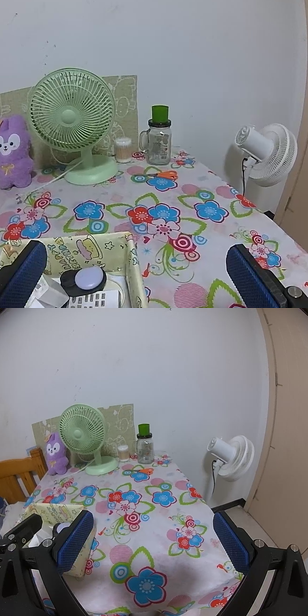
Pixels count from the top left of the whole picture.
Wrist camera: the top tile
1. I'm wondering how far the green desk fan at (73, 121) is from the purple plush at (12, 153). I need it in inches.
That's roughly 9.6 inches.
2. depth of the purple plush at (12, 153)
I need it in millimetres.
537 millimetres.
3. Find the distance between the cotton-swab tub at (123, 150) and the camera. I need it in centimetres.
71.0 centimetres or so.
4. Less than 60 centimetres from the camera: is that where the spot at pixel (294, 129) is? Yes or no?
no
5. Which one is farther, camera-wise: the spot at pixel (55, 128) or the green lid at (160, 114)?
the green lid at (160, 114)
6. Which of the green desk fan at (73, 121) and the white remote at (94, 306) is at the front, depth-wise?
Going with the white remote.
